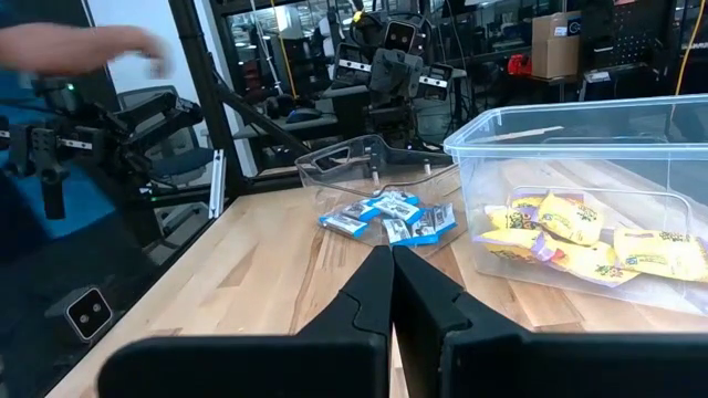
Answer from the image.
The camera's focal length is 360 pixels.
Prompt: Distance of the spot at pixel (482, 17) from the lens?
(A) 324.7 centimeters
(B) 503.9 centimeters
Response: (A)

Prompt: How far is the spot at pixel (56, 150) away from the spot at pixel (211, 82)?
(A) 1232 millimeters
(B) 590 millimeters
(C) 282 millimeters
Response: (C)

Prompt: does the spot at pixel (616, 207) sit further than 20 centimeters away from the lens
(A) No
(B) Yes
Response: (B)

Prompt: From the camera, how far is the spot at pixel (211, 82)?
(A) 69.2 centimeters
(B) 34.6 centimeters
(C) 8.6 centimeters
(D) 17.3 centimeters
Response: (A)

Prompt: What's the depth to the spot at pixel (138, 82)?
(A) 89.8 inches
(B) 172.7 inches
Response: (A)

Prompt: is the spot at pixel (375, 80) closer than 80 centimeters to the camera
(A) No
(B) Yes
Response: (B)

